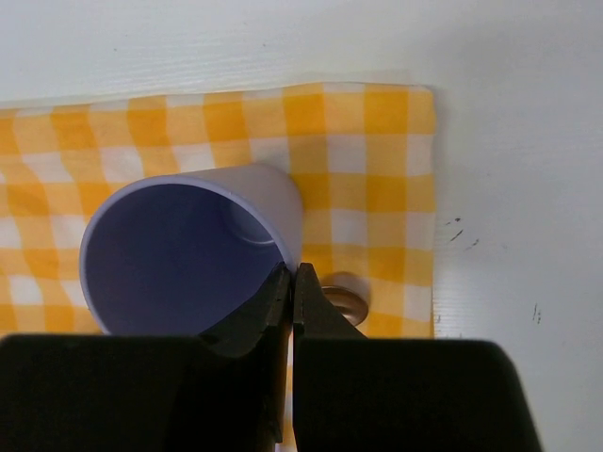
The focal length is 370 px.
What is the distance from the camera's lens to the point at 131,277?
0.526 feet

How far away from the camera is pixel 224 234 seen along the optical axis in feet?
0.797

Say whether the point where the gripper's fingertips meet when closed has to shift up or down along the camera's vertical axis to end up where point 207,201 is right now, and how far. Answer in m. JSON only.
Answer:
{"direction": "up", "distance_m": 0.032}

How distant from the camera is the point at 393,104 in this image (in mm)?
223

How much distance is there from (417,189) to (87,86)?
0.232m

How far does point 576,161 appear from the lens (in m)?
0.242

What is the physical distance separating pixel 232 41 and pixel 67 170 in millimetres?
147

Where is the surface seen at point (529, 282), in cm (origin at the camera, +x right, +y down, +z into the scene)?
(16.0, 4.3, 26.6)

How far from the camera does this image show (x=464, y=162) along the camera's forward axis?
247mm

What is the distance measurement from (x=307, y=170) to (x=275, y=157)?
2.3 centimetres

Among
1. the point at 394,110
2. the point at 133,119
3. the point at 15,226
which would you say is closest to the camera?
the point at 394,110

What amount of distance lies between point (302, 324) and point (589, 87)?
25.4 cm

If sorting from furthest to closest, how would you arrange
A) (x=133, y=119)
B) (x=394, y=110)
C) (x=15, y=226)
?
(x=15, y=226)
(x=133, y=119)
(x=394, y=110)

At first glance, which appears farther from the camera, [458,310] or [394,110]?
[458,310]

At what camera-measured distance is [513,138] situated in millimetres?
241

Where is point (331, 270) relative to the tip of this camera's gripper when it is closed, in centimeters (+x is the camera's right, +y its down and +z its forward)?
(2.1, 1.5, 11.9)

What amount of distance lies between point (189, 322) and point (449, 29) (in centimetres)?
22.6

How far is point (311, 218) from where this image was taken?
0.851ft

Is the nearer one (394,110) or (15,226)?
(394,110)

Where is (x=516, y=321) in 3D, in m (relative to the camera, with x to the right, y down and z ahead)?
(0.155, 0.074, 0.275)

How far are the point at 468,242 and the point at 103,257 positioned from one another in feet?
0.743

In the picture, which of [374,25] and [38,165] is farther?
[38,165]

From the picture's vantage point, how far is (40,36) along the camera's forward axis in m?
0.243

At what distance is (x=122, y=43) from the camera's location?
0.241m

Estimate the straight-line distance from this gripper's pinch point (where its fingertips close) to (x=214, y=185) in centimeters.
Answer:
4.9

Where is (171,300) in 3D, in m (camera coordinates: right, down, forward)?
(-0.066, 0.037, 0.176)

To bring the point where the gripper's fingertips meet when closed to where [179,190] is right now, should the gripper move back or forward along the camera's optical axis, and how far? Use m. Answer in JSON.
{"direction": "forward", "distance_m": 0.038}
